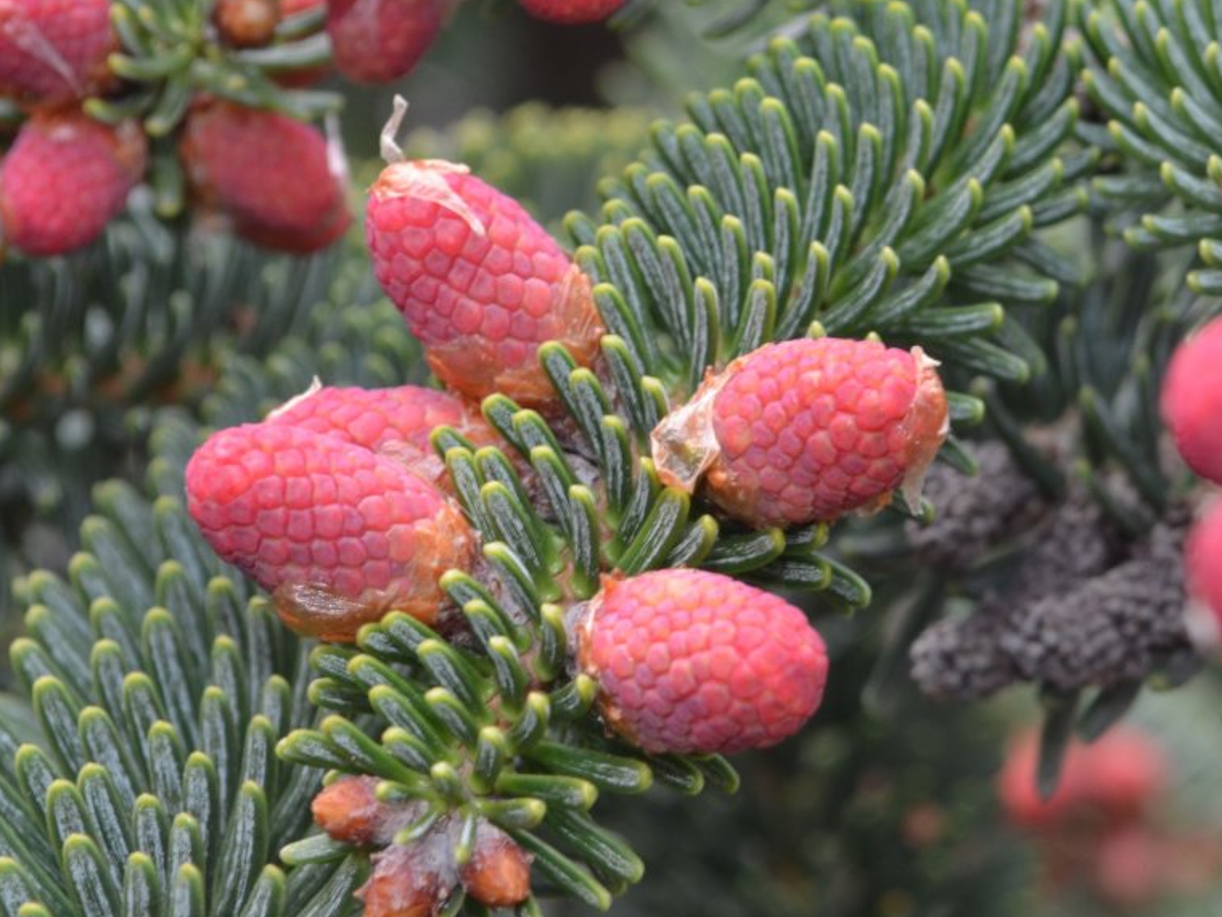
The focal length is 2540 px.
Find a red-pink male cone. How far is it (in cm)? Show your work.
Location: (476, 279)
Edge pixels: (383, 172), (553, 404)
Size in pixels = sqrt((553 - 383)^2 + (404 - 172)^2) = 288 px
Actual size: about 1.6 cm
Depth = focal length * actual size / size in pixels = 2540 * 1.6 / 288 = 14.1 cm
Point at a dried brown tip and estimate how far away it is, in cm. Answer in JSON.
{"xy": [407, 887], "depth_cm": 13.5}
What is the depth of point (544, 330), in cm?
14.4
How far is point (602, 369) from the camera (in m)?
0.147
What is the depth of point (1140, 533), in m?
0.170
